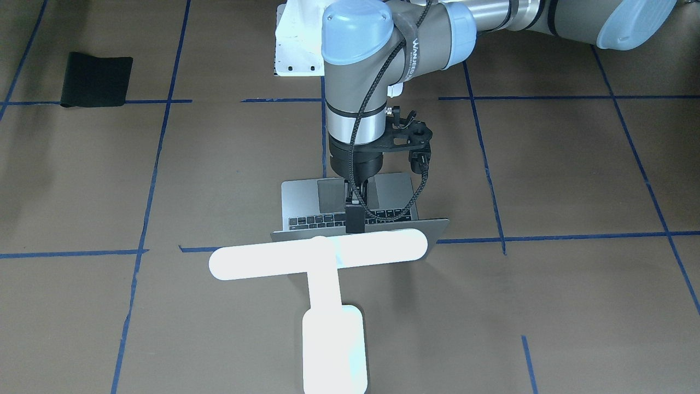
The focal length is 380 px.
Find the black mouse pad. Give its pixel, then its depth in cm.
(89, 81), 98.2 cm
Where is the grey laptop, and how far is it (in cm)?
(314, 208), 86.1 cm
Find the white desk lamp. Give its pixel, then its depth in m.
(335, 335), 0.435 m
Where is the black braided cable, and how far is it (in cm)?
(350, 151), 48.3 cm
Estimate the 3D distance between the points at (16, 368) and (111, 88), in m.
0.664
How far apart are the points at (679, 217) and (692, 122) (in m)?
0.307
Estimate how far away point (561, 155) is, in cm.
96.6
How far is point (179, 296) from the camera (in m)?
0.781
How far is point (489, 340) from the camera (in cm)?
76.5
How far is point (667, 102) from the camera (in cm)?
105.9
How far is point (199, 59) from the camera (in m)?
1.035
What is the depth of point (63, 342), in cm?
73.4
